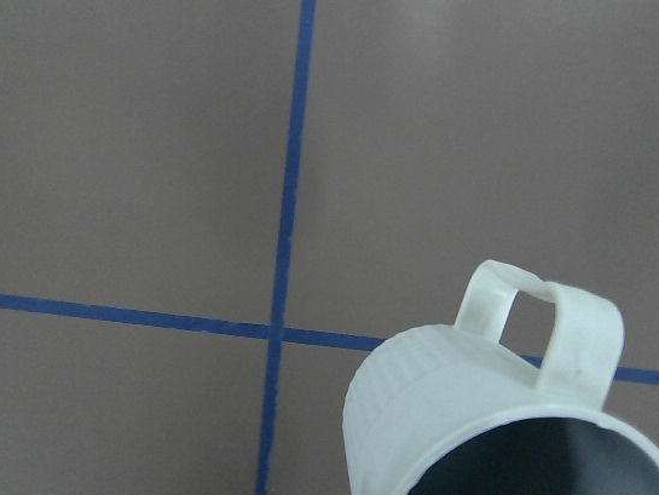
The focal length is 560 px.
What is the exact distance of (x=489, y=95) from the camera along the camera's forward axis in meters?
0.331

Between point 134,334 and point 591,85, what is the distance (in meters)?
0.307

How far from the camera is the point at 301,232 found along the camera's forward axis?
332 millimetres

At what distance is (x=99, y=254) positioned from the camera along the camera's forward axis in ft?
1.080

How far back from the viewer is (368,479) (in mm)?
154

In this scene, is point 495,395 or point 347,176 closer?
point 495,395

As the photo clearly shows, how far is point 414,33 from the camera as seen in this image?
1.082ft

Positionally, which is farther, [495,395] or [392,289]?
[392,289]

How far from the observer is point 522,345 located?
0.338 meters

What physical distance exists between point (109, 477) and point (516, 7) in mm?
365

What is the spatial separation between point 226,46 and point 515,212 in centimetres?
19.6

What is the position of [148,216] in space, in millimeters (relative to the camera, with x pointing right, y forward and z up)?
(-106, 329, 18)

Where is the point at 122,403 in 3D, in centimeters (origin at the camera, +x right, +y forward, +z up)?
(-12.0, 32.9, -9.1)

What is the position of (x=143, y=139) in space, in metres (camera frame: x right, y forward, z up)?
(-0.109, 0.329, 0.063)

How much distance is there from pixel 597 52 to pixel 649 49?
3.1 centimetres

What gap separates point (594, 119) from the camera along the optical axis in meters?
0.332

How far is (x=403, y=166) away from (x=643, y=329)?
0.172m

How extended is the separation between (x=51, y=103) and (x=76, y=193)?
55 millimetres

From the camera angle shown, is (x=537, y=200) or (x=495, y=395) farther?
(x=537, y=200)

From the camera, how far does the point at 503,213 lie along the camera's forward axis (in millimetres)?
332

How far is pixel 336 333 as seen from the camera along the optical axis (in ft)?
1.095
